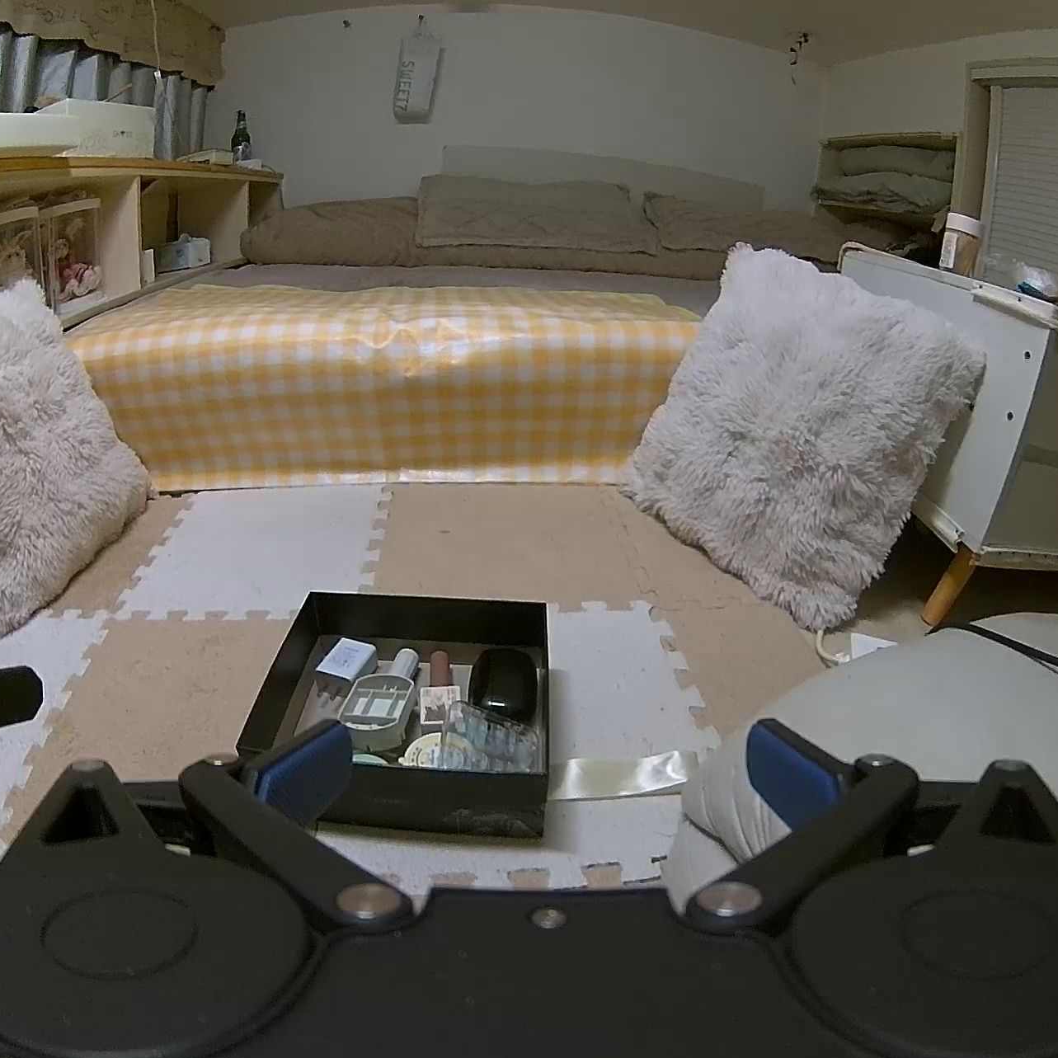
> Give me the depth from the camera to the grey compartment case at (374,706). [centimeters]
44.2 cm.
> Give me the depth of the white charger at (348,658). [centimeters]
48.0 cm.
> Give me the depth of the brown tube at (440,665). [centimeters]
49.0 cm.
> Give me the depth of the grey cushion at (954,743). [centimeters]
27.5 cm.
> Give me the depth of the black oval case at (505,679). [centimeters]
46.5 cm.
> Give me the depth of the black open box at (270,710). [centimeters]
38.9 cm.
